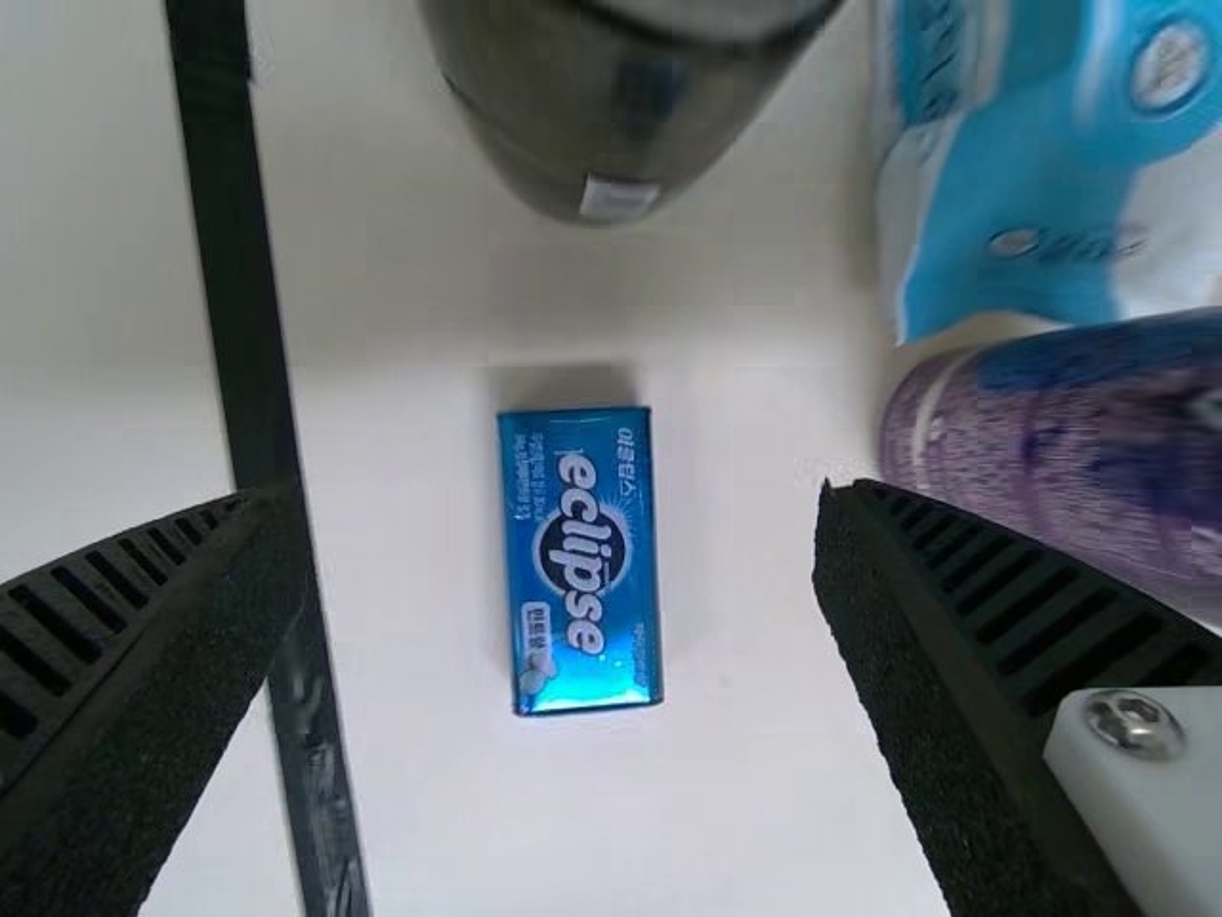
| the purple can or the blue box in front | The purple can |
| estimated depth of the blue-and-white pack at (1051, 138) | 16.7 centimetres |
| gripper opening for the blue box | 3.7 centimetres |
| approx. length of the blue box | 7.5 centimetres |
